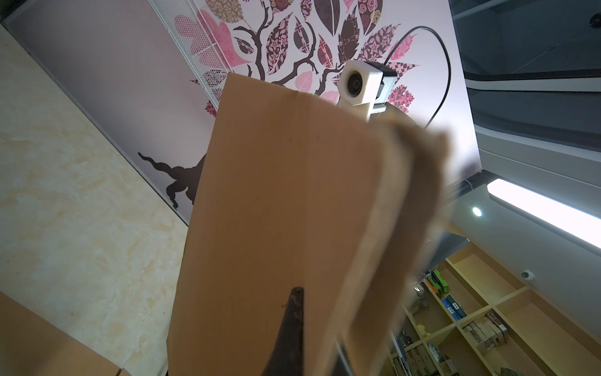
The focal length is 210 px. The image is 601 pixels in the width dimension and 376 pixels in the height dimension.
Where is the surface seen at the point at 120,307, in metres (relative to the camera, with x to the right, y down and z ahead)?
(-0.328, 0.213, 0.376)

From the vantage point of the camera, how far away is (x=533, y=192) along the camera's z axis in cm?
57.3

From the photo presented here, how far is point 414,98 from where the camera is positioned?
0.636 meters

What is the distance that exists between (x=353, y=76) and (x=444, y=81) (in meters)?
0.598

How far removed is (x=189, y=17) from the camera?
507mm

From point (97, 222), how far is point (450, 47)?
3.086 feet

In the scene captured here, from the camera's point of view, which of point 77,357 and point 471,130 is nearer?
point 77,357

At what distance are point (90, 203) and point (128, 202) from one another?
0.258 ft

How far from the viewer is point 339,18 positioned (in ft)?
1.789

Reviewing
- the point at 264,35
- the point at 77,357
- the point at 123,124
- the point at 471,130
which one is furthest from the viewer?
the point at 471,130

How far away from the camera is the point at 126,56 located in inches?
20.47

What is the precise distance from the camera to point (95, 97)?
545 mm

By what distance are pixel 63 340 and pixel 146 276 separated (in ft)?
0.501

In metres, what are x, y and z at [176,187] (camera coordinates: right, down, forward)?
(-0.398, 0.019, 0.660)

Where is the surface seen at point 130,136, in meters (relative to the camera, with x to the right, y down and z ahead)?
(-0.485, -0.116, 0.590)

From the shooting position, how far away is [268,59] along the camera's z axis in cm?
56.1

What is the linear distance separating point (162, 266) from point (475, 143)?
98.2 cm

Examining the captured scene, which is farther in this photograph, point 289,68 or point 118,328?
point 289,68

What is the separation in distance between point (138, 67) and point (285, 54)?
0.375 m

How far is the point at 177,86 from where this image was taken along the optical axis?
557mm

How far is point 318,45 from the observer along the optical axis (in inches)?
22.10

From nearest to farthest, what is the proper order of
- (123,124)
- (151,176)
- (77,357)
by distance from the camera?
(77,357)
(123,124)
(151,176)

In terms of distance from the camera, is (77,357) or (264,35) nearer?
(77,357)
